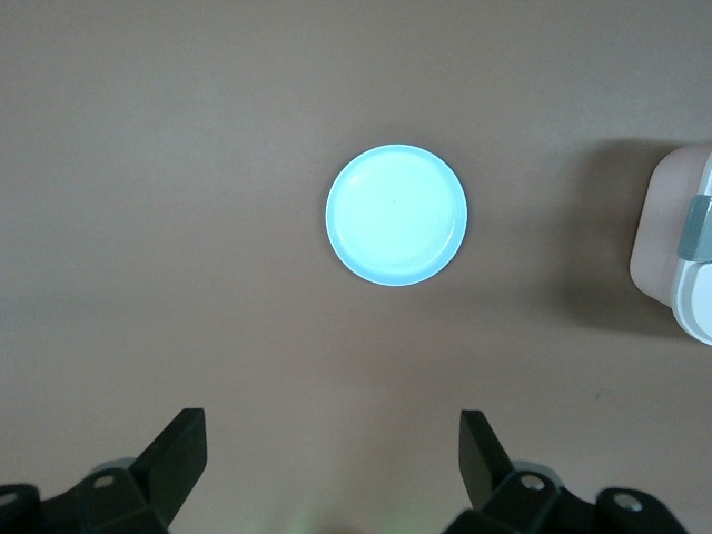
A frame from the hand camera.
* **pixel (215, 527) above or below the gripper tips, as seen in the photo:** below
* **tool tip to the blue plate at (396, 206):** 44.4 centimetres
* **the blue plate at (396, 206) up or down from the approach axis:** up
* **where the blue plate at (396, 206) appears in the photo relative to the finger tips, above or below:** above
